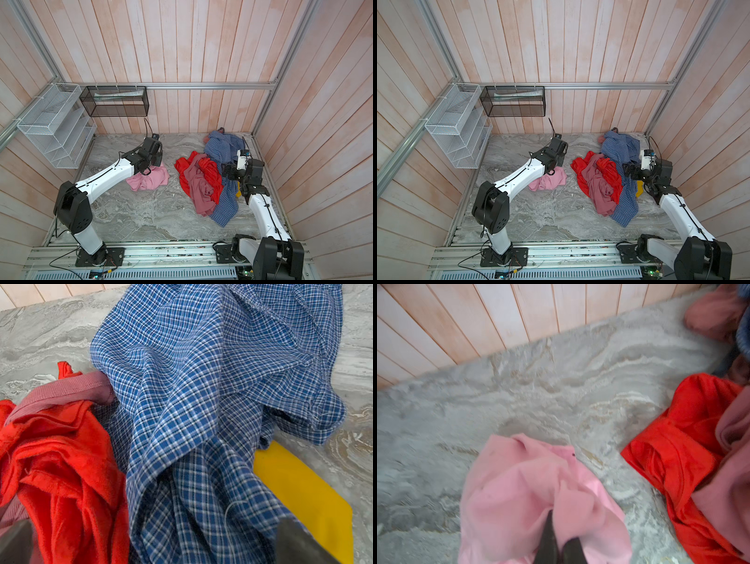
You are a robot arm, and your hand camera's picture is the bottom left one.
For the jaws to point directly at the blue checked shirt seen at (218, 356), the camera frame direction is up.
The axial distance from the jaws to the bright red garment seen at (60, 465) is 2.9 inches.
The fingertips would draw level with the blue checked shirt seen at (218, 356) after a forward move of 4.0 inches.
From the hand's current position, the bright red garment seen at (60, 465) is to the left.
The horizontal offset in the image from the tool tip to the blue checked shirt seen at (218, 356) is 1.9 inches to the right.
